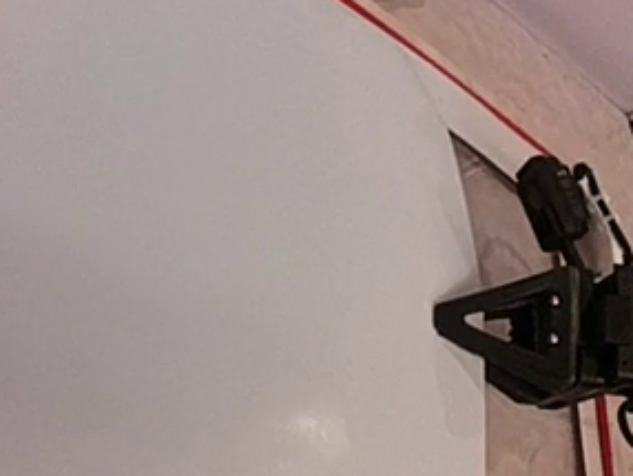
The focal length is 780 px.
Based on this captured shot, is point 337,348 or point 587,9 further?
point 587,9

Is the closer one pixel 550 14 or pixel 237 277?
pixel 237 277

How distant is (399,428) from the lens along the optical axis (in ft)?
1.308

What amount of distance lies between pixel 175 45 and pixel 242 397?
187mm

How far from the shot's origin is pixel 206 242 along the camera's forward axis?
1.202 feet

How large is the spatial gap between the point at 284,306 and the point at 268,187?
0.216ft

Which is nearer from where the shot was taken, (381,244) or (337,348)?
(337,348)

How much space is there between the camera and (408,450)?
39.7 cm

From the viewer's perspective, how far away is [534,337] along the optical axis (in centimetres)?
41.0

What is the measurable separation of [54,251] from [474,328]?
22.9 centimetres

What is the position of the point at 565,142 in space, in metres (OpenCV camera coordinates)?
(0.244, -0.091, 0.736)

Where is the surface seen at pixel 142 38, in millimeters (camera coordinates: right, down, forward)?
(-89, -102, 386)

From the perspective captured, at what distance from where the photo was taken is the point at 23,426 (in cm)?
26.9

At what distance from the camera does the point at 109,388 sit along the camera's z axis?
30.1cm

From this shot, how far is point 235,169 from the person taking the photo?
39.6 cm

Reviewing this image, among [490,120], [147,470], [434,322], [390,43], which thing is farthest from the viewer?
[490,120]

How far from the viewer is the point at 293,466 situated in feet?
1.142

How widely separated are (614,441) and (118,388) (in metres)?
0.432

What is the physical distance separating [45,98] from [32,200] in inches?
2.04

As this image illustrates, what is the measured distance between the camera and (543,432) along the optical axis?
0.508 m

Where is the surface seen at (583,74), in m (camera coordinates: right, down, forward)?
(0.323, -0.195, 0.895)

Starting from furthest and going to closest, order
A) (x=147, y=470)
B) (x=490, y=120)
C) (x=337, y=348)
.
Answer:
(x=490, y=120) → (x=337, y=348) → (x=147, y=470)

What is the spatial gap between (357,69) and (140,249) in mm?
223
